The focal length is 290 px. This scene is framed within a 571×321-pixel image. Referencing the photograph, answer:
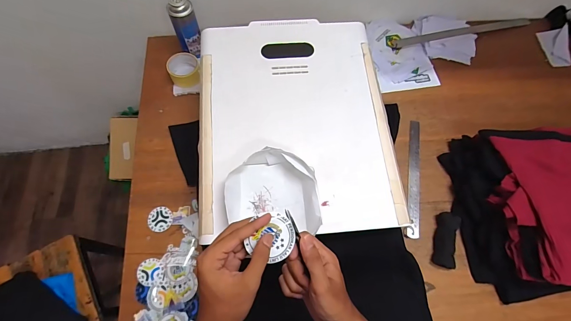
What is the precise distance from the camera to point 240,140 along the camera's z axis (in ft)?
1.964

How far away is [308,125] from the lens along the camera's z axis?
62.0cm

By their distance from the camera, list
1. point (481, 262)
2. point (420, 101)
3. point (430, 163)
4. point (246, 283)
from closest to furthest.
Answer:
point (246, 283), point (481, 262), point (430, 163), point (420, 101)

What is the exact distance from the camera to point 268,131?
61.3cm

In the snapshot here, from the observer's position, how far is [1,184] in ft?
5.158

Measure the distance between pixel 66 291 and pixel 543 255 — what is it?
1203mm

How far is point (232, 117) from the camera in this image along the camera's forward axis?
2.014 feet

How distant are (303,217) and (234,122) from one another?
0.243 m

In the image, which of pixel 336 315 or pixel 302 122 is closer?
pixel 336 315

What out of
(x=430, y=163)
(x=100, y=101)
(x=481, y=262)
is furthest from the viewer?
(x=100, y=101)

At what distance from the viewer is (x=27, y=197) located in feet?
5.052

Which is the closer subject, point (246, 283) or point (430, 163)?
point (246, 283)

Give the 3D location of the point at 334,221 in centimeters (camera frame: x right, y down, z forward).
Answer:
(9.1, 11.5, 54.2)

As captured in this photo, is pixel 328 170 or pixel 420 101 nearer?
pixel 328 170

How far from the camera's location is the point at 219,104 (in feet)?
2.046

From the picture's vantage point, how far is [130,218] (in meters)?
0.691

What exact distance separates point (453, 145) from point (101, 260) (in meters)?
1.469

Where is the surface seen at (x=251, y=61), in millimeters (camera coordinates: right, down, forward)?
(-79, -229, 669)

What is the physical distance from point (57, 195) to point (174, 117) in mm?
1198

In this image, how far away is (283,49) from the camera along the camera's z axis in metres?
0.683

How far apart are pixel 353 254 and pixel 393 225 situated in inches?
5.70

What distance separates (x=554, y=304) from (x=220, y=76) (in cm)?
92.6

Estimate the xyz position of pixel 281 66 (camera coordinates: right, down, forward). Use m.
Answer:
(-0.010, -0.215, 0.667)
